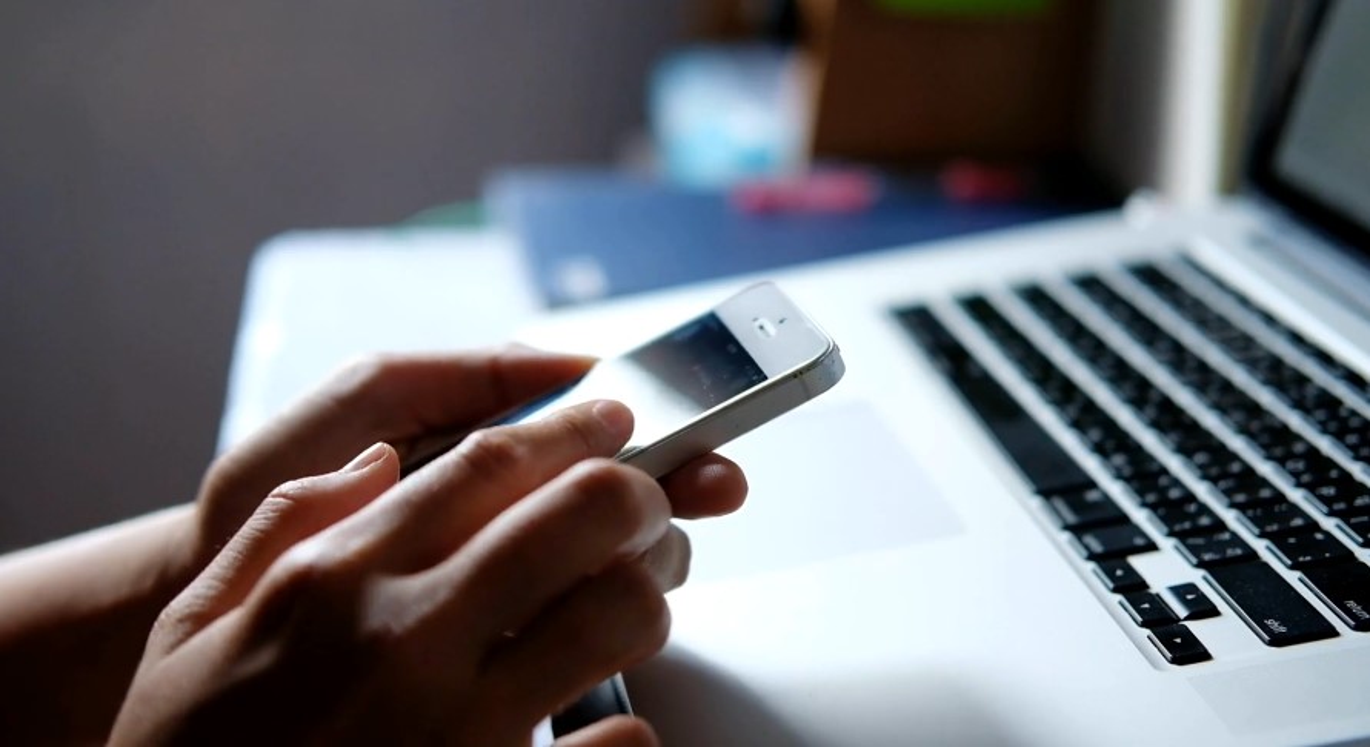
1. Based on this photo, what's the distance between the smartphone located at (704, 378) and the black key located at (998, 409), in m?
0.092
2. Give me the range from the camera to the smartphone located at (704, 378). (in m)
0.429
